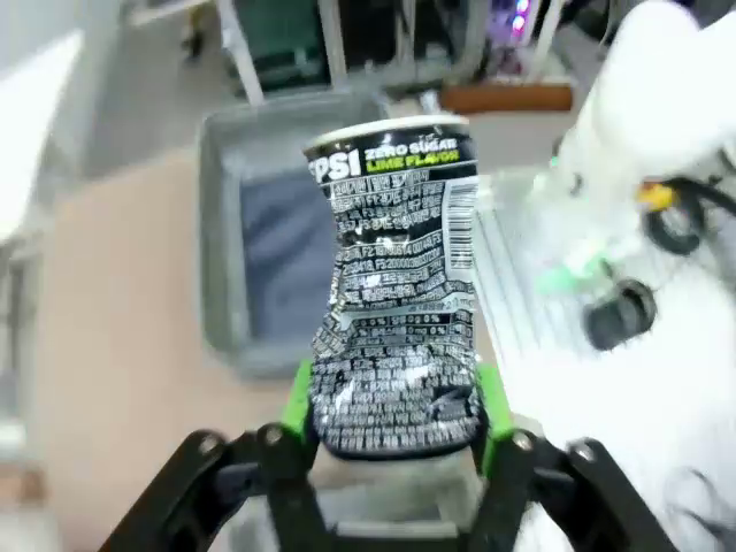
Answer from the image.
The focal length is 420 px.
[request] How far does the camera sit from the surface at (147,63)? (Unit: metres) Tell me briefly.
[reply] I'd estimate 1.895 metres.
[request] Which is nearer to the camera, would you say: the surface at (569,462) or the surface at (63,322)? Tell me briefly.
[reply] Going with the surface at (569,462).
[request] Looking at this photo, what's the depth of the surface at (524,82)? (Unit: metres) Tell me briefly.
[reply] Maybe 1.573 metres.
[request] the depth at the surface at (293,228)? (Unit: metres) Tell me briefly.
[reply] Looks like 0.487 metres.
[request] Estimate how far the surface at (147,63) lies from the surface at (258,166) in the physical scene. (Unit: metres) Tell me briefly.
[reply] It's about 2.085 metres.
